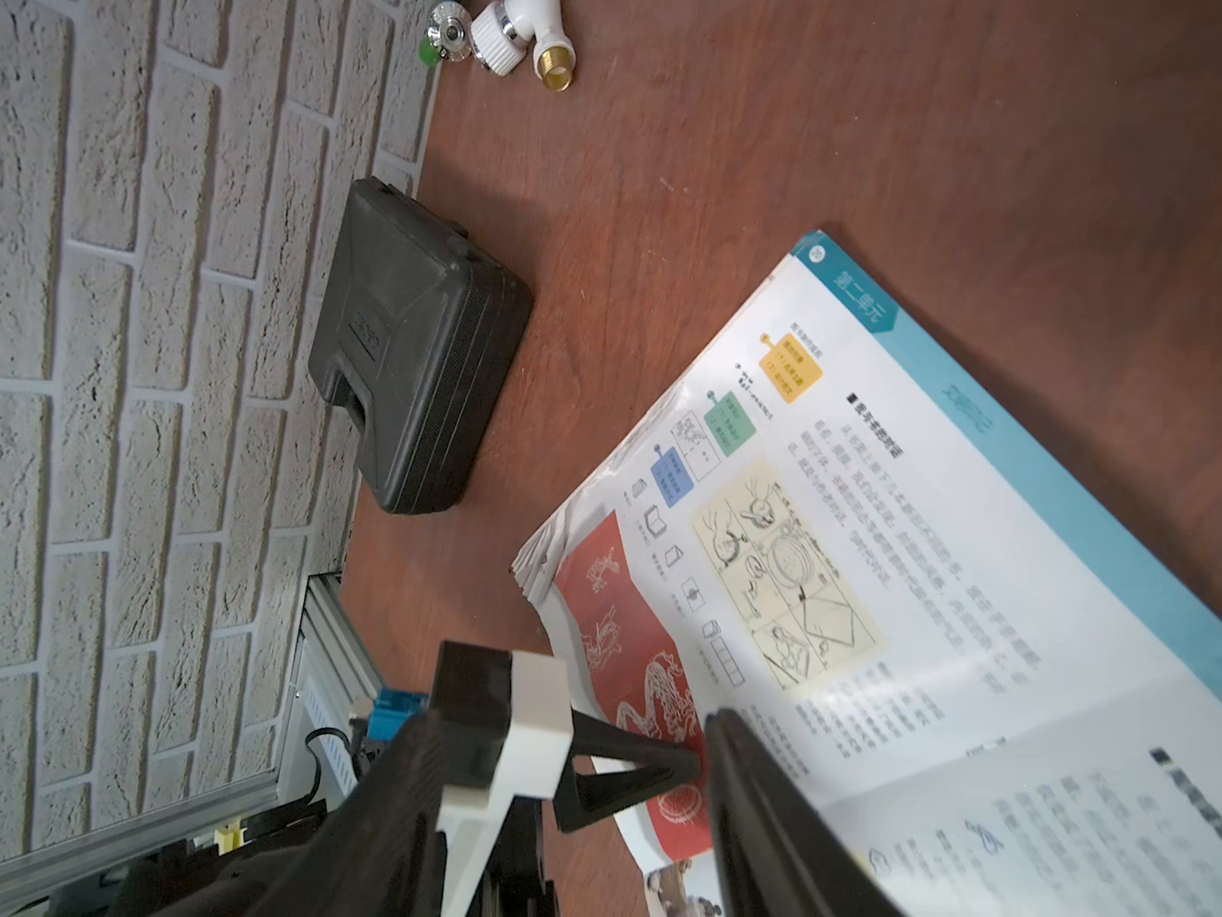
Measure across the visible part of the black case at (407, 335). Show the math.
Actual size ≈ 19.0 cm
Edges: (359, 466), (450, 224)
Apparent size = sqrt((450 - 359)^2 + (466 - 224)^2) = 259 px
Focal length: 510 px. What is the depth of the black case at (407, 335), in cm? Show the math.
Depth = focal length * actual size / apparent size = 510 * 19.0 / 259 = 37.4 cm
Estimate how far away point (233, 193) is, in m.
0.479
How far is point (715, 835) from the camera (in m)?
0.091
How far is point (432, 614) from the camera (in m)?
0.454
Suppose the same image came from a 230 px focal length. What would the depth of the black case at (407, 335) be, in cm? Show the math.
Depth = focal length * actual size / apparent size = 230 * 19.0 / 259 = 16.9 cm
